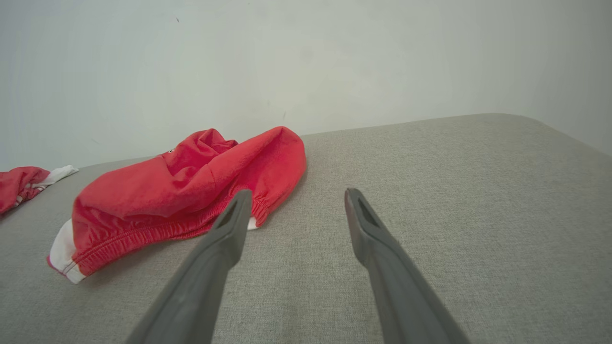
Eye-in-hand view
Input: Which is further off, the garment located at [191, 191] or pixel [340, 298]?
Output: the garment located at [191, 191]
